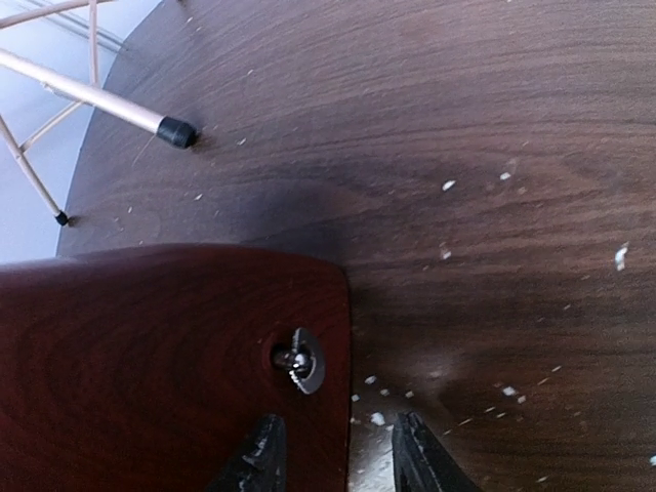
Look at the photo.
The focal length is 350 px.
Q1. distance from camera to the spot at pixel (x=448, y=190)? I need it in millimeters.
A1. 122 millimeters

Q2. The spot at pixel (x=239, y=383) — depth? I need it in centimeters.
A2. 8.8 centimeters

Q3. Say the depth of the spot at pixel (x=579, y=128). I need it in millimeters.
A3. 96 millimeters

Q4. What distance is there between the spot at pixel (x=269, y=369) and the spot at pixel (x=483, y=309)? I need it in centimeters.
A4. 7.1 centimeters

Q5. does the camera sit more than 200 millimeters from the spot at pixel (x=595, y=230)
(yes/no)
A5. no

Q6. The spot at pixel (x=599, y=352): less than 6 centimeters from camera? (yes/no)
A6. no

